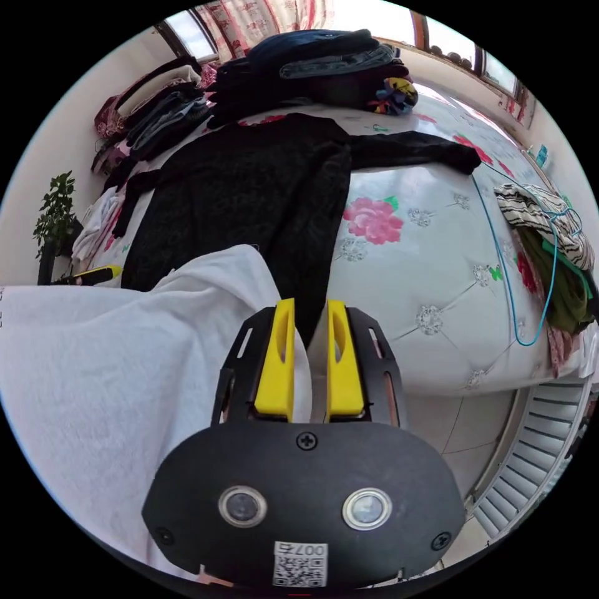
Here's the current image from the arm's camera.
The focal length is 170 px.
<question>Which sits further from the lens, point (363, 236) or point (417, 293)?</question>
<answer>point (363, 236)</answer>
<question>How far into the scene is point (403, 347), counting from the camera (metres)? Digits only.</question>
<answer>0.181</answer>
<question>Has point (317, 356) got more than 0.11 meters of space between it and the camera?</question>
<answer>yes</answer>
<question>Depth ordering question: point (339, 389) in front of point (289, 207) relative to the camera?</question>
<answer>yes</answer>
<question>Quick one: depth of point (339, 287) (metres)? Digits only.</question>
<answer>0.208</answer>
